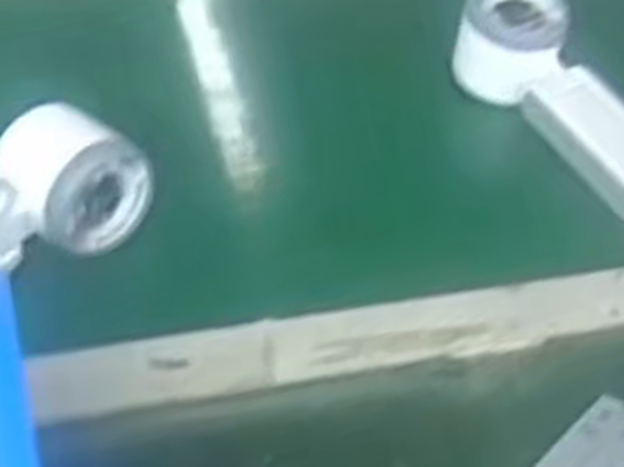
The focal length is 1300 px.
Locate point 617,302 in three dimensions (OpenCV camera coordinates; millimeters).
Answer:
(151, 34, 633)

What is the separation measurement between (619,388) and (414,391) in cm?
9.5

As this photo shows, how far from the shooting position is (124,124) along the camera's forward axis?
0.86 meters

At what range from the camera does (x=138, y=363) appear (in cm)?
59.8

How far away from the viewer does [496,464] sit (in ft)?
1.81

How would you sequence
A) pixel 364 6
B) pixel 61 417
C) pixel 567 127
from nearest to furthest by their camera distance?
1. pixel 61 417
2. pixel 567 127
3. pixel 364 6

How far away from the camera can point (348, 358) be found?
0.60m

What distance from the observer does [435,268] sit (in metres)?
0.86

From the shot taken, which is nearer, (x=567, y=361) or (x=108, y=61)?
(x=567, y=361)

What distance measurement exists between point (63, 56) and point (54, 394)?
12.75 inches

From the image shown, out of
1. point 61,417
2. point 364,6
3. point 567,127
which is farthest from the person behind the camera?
point 364,6

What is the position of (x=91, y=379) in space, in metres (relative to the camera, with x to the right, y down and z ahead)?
(-0.097, 0.065, 0.587)

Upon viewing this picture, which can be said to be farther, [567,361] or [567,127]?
[567,127]

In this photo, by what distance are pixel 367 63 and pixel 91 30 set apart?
17.4 centimetres

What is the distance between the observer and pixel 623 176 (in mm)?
693

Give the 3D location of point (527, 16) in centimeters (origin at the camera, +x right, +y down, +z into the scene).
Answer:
(12.3, -12.4, 75.0)

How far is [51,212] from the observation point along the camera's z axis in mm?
619

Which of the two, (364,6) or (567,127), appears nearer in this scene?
(567,127)

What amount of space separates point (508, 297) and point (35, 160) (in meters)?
0.23

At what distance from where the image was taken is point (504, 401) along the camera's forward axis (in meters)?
0.58

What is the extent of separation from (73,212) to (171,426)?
11.8cm

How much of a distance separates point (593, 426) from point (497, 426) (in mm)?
43

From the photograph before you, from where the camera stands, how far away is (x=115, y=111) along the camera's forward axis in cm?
85.5
